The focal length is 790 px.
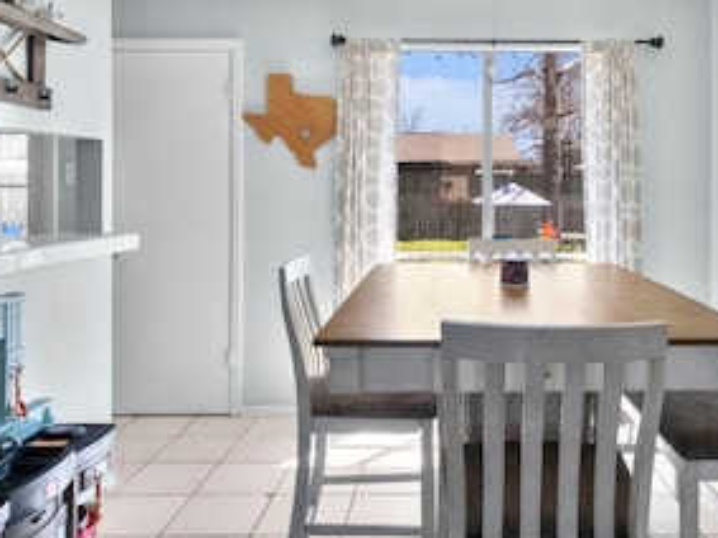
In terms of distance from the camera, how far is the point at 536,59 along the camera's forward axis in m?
4.33

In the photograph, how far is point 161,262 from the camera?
4.48 metres

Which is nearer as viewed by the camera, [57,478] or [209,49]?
[57,478]

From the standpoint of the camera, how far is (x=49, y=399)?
301 cm

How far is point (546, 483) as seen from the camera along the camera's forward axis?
1.89 m

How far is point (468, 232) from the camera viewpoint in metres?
4.56

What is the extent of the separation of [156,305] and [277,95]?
4.33 feet

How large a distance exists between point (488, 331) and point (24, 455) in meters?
1.58

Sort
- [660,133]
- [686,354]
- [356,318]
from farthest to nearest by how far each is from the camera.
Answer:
1. [660,133]
2. [356,318]
3. [686,354]

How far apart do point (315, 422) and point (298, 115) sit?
7.30 feet

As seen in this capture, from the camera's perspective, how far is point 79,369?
3.27m

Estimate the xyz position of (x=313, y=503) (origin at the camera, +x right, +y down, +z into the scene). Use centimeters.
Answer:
(-13, 75, 274)

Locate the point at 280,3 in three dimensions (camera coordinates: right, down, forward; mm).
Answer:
(-427, -1471, 4314)

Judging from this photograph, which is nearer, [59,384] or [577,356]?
[577,356]

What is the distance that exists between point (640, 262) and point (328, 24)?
2.17m

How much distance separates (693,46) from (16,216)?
3449 mm

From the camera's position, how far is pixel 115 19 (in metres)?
4.41

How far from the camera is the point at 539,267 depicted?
349cm

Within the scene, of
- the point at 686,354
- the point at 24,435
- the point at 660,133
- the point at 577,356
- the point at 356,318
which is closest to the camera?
the point at 577,356

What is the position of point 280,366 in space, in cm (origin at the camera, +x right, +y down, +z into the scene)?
(-41, 51, 450)

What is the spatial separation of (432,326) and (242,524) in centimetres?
148

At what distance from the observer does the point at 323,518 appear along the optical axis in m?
3.18

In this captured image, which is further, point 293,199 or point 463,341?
point 293,199
